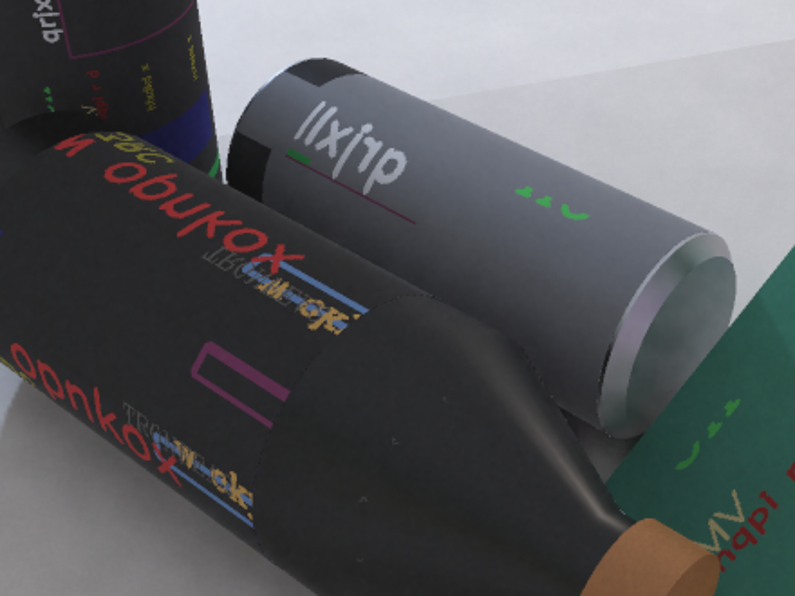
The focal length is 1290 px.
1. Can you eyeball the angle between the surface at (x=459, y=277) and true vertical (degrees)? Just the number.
22
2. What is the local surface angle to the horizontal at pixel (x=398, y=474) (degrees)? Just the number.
48
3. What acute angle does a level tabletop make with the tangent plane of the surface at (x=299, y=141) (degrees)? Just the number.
43
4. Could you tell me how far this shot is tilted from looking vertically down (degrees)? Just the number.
51
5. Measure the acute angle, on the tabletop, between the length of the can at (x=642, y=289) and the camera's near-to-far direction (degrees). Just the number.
44
